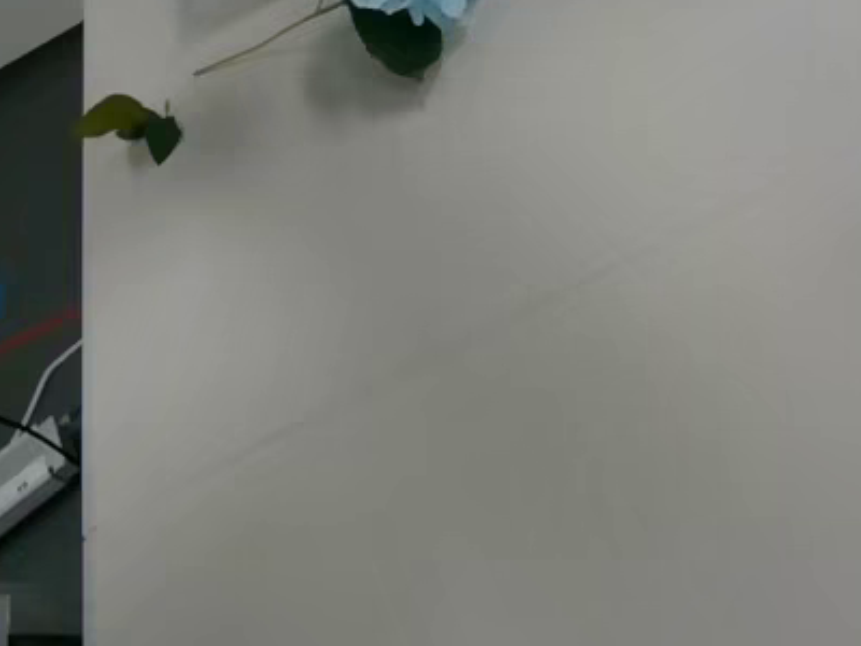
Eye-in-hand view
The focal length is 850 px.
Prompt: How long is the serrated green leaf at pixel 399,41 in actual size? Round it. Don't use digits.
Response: seven centimetres

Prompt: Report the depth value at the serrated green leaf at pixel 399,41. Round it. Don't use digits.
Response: sixty-six centimetres

